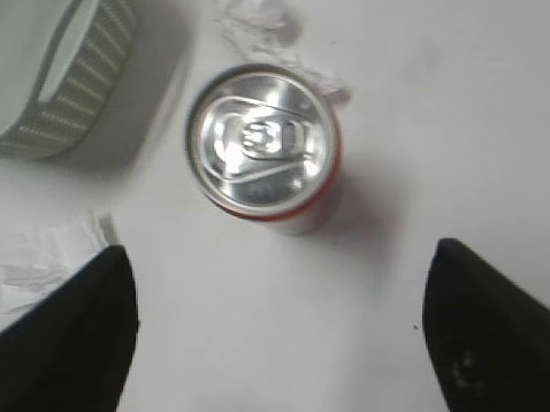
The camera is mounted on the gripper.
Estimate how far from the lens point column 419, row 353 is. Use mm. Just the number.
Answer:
310
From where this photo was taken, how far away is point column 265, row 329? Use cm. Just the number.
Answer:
32.4
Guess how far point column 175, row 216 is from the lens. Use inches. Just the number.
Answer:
13.4
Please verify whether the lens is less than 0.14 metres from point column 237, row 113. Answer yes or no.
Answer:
no
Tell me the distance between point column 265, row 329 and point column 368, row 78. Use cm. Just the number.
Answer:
15.7
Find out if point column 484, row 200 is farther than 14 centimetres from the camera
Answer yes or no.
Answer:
yes
